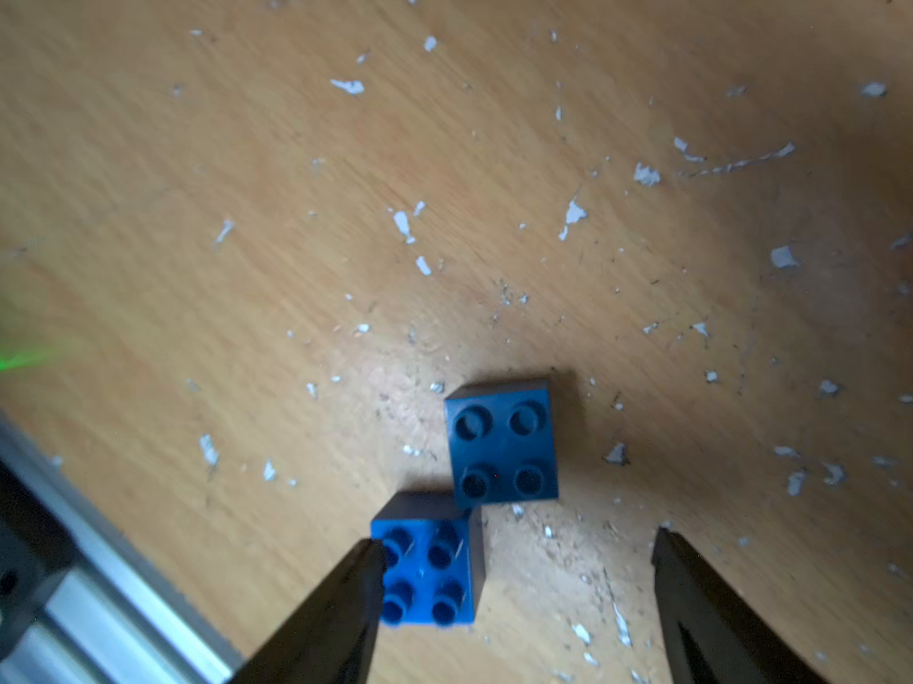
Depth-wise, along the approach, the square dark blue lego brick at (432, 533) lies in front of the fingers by 18 millimeters.
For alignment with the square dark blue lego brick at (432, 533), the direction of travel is left.
